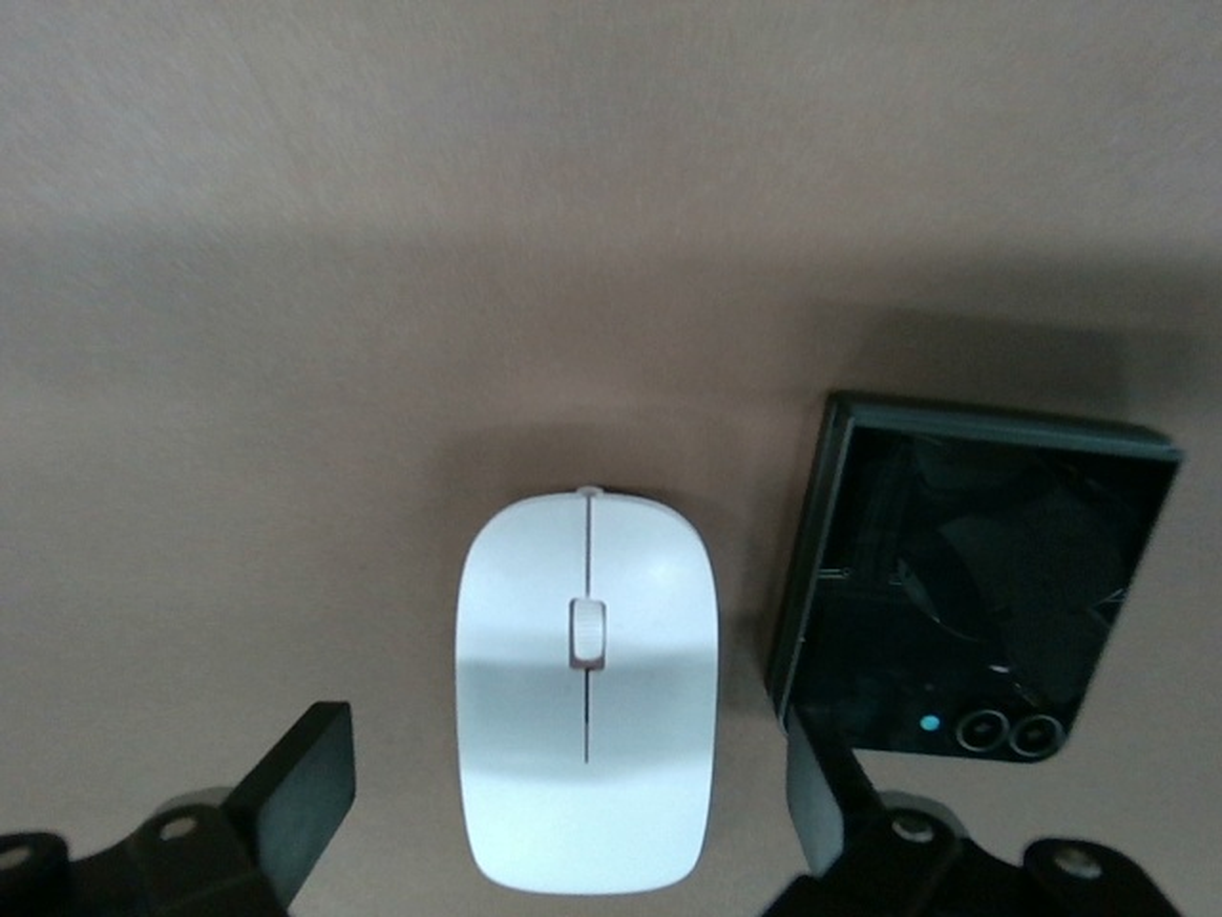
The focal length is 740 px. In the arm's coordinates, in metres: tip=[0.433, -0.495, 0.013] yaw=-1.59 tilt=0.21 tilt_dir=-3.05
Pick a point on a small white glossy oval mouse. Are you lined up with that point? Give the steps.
Small white glossy oval mouse: pixel (589, 711)
Going straight down, the gripper lands at: (570, 746)
Error right in the picture ≈ 0.005 m
Error up in the picture ≈ 0.013 m
Picture right, in the arm's axes = (cos(yaw), sin(yaw)) = (cos(-1.59), sin(-1.59)) = (-0.019, -1.000)
Picture up, in the arm's axes = (-sin(yaw), cos(yaw)) = (1.000, -0.019)
Move = error right × picture right + error up × picture up = 0.005 × (-0.019, -1.000) + 0.013 × (1.000, -0.019) = (0.013, -0.005) m
Target = tip + move = (0.433, -0.495) + (0.013, -0.005) = (0.446, -0.500) m
Distance to move = √(0.013² + (-0.005)²) = 0.014 m
Lined up (within 0.02 m)? 0.014 < 0.02, so yes
